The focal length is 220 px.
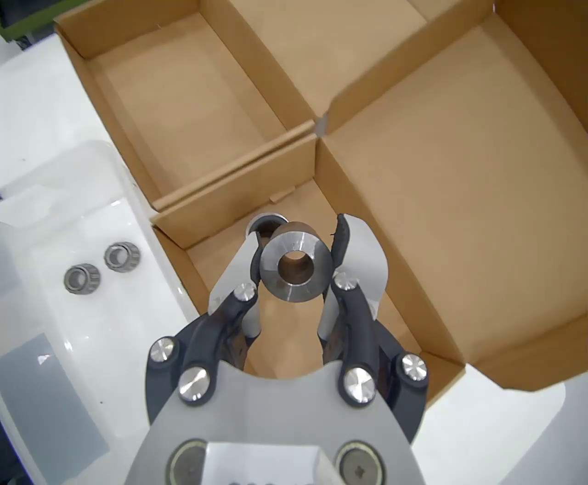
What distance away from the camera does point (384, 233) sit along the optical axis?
0.24 meters

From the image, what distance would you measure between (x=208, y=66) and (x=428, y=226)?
37.8cm

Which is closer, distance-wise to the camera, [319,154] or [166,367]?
[166,367]

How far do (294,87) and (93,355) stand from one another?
409 mm

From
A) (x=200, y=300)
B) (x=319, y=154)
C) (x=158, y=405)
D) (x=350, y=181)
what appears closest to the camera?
(x=158, y=405)

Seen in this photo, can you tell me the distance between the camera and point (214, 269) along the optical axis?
284 millimetres

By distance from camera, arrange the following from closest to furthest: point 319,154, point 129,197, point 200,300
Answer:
point 129,197, point 200,300, point 319,154

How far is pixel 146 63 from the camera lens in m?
0.31

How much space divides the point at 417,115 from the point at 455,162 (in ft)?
0.20

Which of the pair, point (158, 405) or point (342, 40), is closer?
point (158, 405)

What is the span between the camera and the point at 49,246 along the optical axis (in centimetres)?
26.7

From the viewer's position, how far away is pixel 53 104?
296mm

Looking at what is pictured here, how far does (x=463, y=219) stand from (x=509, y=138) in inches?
3.39

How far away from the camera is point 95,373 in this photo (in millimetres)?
251

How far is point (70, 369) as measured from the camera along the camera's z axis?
248 mm

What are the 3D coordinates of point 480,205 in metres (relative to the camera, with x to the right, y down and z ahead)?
(0.189, -0.029, 0.206)

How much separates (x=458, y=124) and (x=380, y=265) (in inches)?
8.09

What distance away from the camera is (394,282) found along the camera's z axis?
0.27m

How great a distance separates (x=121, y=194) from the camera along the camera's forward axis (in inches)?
11.08

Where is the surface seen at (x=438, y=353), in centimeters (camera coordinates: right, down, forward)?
(18.9, 14.9, 26.4)

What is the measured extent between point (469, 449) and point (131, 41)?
0.80 meters

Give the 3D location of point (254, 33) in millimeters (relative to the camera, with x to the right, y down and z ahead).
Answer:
(-43, -258, 270)
